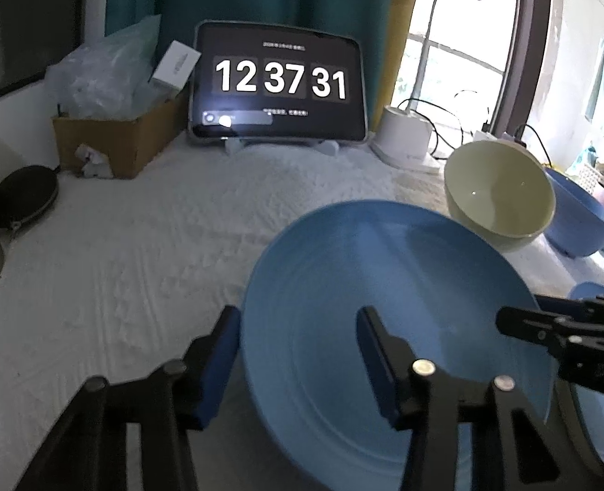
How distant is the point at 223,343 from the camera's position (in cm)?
9.2

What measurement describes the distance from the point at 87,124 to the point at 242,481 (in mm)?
311

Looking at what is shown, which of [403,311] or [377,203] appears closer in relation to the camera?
[403,311]

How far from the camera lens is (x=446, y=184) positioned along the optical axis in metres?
0.22

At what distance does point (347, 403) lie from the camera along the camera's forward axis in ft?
0.39

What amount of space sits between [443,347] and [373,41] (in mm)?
417

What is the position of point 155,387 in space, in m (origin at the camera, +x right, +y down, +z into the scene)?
(-0.040, 0.039, 0.063)

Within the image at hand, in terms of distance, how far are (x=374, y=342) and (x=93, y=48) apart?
0.34m

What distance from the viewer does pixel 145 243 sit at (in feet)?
0.61

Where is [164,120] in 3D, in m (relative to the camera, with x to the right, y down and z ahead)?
(-0.156, -0.142, 0.272)

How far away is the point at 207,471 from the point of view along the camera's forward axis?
0.286 ft

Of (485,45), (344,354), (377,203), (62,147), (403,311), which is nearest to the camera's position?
(344,354)

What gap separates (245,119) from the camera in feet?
1.06

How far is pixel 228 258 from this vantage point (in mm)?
189

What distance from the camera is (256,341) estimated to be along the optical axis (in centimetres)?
11.5

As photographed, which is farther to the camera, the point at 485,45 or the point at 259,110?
the point at 485,45

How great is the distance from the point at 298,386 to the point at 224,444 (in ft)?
0.14

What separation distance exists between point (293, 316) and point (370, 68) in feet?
1.32

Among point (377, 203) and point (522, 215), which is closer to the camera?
point (377, 203)

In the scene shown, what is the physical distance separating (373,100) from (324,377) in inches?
16.77

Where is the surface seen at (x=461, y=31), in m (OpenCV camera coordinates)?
(1.193, -1.577, 1.389)

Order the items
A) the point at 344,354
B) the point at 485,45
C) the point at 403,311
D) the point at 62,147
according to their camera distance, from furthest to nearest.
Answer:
the point at 485,45
the point at 62,147
the point at 403,311
the point at 344,354

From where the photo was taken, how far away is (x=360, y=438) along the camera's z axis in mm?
104
